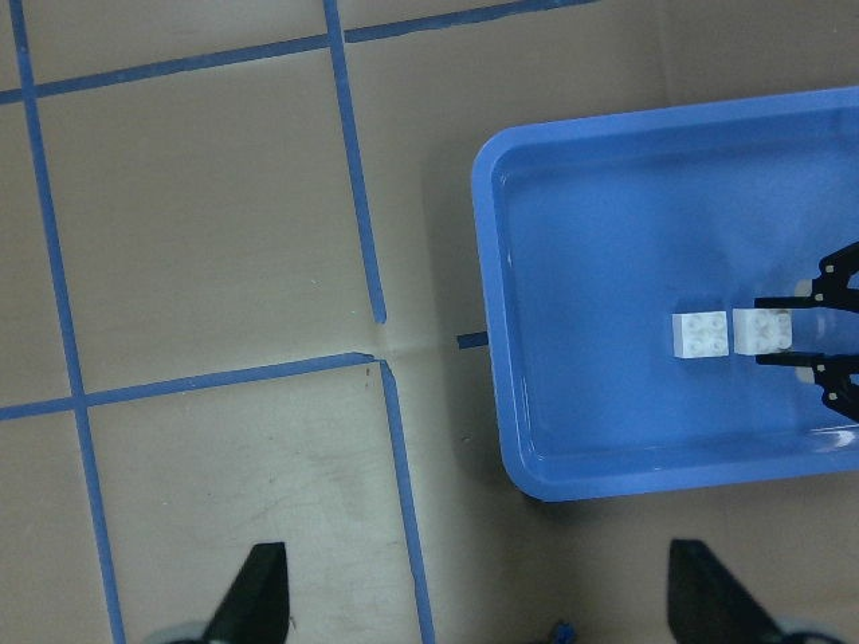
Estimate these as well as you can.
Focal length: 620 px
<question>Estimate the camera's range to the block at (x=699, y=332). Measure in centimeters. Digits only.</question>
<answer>44</answer>
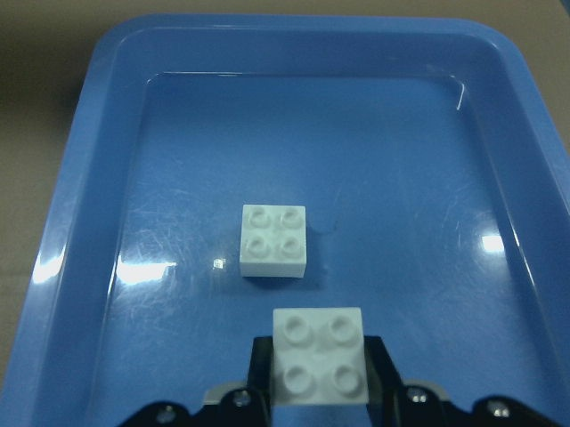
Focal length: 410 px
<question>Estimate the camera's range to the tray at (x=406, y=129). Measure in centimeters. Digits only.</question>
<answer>26</answer>
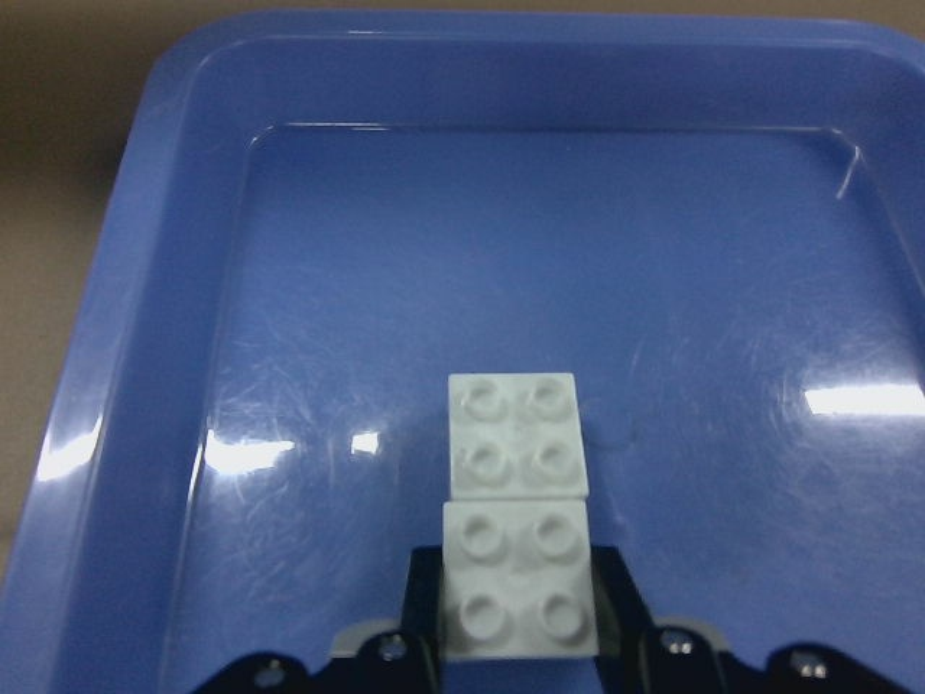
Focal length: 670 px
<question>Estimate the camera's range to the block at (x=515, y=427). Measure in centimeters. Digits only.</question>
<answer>16</answer>
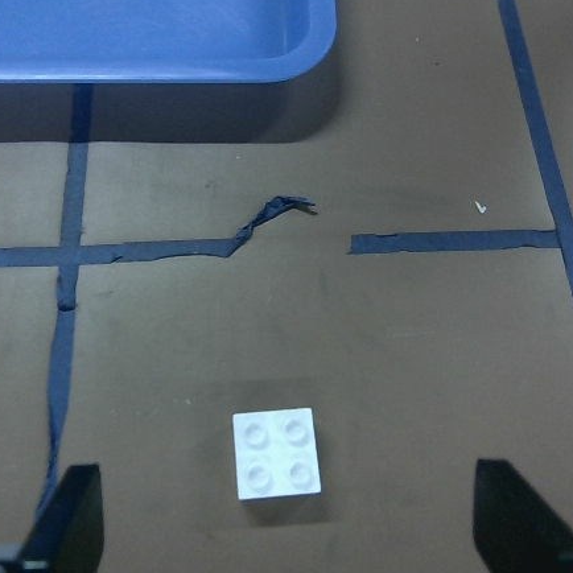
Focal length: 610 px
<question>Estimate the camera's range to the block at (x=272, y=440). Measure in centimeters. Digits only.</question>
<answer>23</answer>
